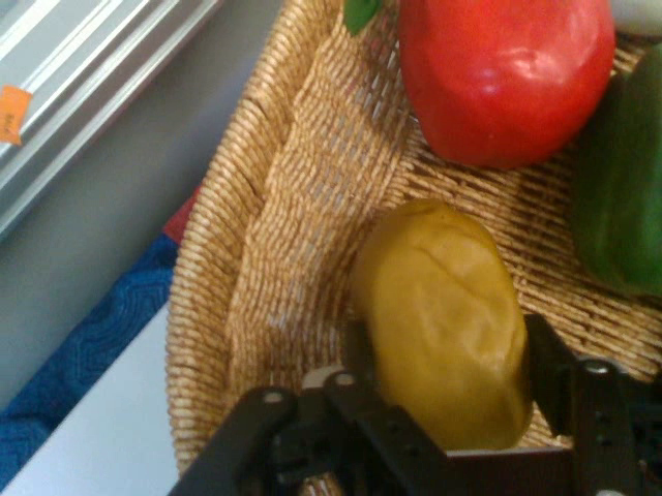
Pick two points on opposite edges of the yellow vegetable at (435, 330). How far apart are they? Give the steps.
Real span ≈ 4.2 cm
Endpoints: (372, 349), (519, 307)
Span in pixels = sqrt((519 - 372)^2 + (349 - 307)^2) = 153 px
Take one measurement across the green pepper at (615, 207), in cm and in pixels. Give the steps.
Real span ≈ 7.1 cm
Endpoints: (615, 76), (615, 290)
Span in pixels = 290 - 76 = 214 px
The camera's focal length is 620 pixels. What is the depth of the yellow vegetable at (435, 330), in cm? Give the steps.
Depth = focal length * real span / span in pixels = 620 * 4.2 / 153 = 17.0 cm
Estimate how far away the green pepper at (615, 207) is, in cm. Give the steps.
Depth = focal length * real span / span in pixels = 620 * 7.1 / 214 = 20.6 cm
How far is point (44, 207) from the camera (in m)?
0.430
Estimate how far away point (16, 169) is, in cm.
35.0
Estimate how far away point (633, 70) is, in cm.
20.0
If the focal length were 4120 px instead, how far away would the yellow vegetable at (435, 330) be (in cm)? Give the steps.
Depth = focal length * real span / span in pixels = 4120 * 4.2 / 153 = 113.1 cm
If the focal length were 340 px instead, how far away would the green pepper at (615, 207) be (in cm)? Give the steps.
Depth = focal length * real span / span in pixels = 340 * 7.1 / 214 = 11.3 cm
